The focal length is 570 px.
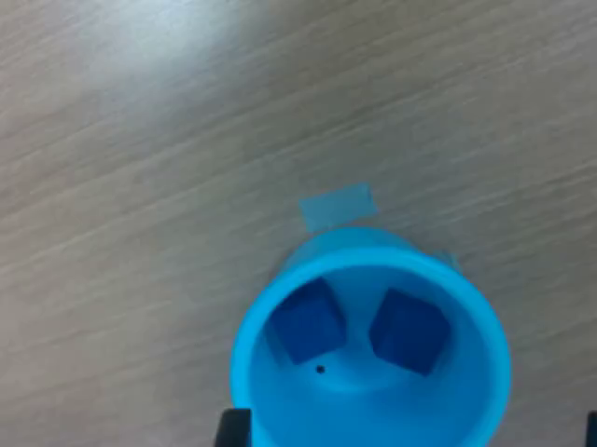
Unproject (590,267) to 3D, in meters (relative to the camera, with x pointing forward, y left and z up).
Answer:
(0.269, -0.137, -0.020)

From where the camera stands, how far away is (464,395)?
224mm

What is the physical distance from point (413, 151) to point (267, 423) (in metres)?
0.133

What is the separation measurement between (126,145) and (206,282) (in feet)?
0.244

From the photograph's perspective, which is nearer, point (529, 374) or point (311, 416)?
point (311, 416)

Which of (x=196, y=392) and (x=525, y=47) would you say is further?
(x=196, y=392)

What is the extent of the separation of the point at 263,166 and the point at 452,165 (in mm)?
86

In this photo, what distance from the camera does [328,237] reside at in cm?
24.4

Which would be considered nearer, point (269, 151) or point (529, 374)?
point (269, 151)

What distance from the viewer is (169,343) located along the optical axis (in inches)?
11.20

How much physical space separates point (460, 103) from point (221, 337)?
158 mm

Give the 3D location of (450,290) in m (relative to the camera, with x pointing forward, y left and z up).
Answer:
(0.200, -0.053, -0.023)

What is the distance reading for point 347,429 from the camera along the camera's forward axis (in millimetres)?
255

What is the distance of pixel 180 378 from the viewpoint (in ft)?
0.948

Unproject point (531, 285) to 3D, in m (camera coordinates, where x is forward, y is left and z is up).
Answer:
(0.272, -0.110, -0.028)

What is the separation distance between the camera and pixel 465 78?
25.1 cm

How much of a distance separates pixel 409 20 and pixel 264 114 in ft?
0.244

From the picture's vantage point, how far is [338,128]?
0.845 ft

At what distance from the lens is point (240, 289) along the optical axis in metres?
0.277

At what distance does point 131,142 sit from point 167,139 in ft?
0.054

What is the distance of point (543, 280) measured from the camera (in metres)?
0.271
